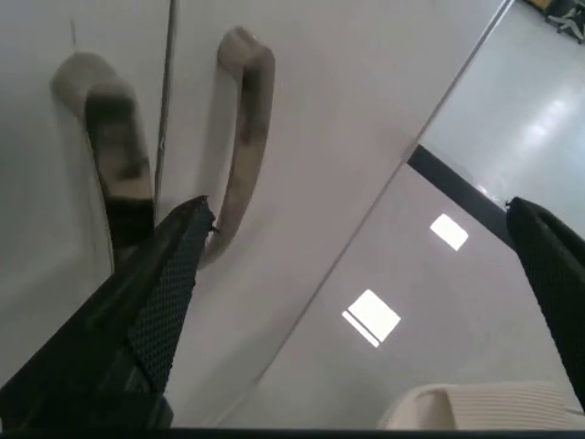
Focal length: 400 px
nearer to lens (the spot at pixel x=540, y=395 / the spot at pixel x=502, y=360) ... the spot at pixel x=540, y=395
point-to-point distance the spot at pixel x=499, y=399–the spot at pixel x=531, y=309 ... 117 cm
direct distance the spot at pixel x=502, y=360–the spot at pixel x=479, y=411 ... 97 cm
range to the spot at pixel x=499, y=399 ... 24 cm
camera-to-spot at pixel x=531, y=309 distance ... 120 cm
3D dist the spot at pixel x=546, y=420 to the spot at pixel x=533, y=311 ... 117 cm
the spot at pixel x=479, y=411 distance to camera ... 23 cm
